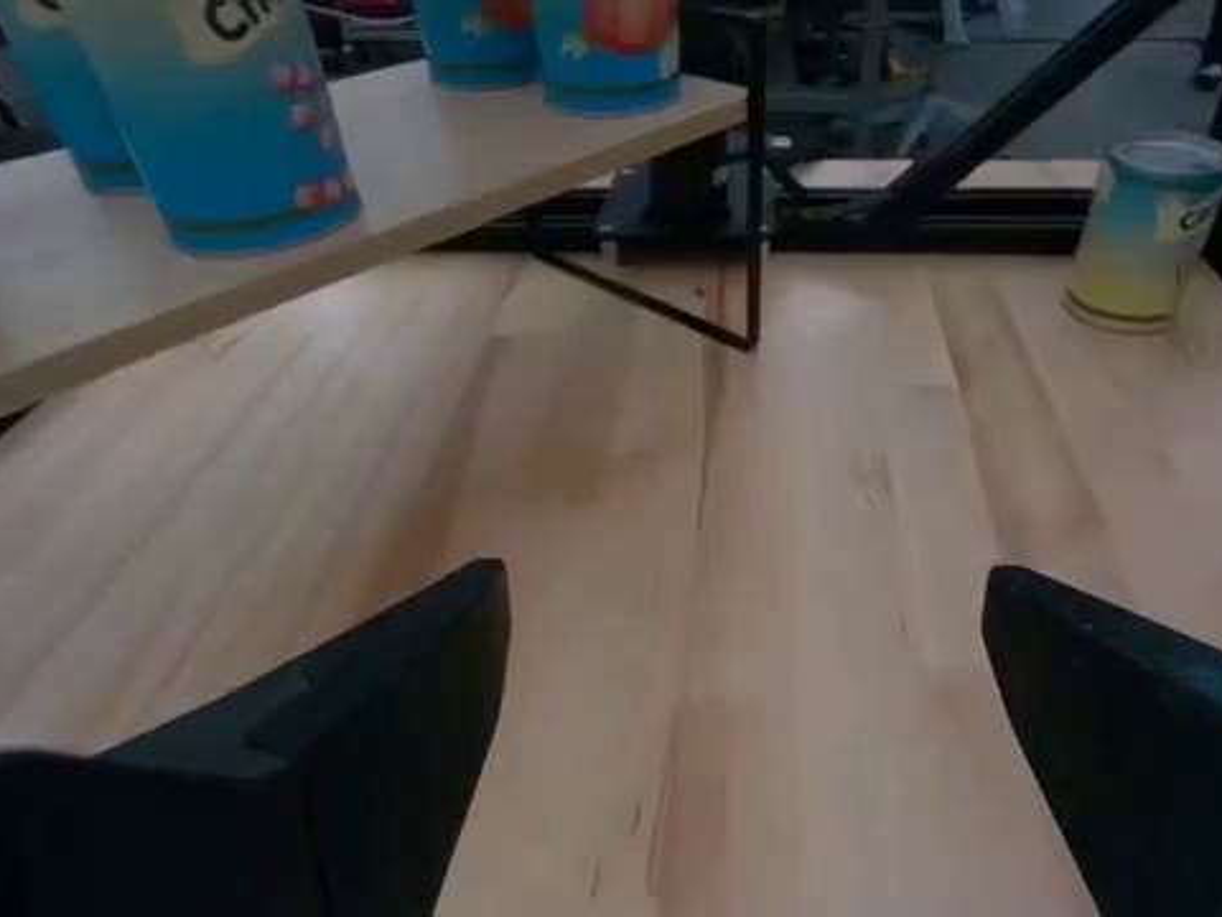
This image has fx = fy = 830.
**Question:** Jaw opening for the round can @ [1169, 169]?
**Answer:** 0.063 meters or so.

**Question:** What's the end-to-end length of the round can @ [1169, 169]?
**Answer:** 0.113 meters, roughly.

